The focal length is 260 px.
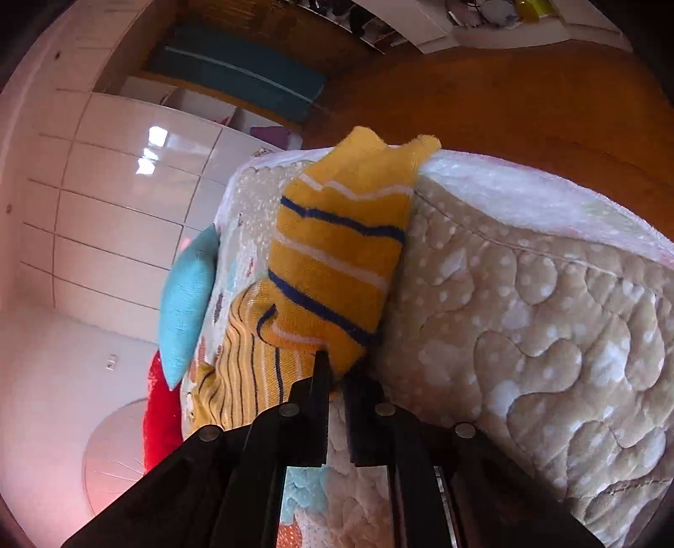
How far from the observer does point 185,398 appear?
0.702 m

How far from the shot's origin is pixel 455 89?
2.640 ft

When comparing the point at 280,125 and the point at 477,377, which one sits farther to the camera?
the point at 280,125

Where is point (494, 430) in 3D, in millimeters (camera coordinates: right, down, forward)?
(51, 44, 61)

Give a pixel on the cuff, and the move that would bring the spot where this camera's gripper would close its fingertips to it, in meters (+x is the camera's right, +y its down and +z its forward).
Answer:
(358, 236), offset (0.011, -0.061, -0.011)

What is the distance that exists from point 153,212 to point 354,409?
2213 millimetres

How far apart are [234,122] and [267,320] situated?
8.390 feet

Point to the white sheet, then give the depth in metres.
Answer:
[527, 190], 0.072 metres

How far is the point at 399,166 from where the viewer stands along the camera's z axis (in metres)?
0.117

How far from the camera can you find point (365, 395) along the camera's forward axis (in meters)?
0.087

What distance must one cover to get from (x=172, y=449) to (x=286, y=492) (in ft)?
2.853

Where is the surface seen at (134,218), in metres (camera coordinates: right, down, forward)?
(-1.600, -0.582, 1.574)

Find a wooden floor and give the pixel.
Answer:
(527, 97)

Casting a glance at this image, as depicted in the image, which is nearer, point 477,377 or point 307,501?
point 477,377

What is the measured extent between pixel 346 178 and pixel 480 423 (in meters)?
0.128

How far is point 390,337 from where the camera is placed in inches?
4.29

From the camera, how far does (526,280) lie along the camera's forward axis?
0.065 m

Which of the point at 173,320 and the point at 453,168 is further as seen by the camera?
the point at 173,320

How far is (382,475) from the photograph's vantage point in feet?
0.284

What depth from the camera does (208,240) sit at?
2.241 feet
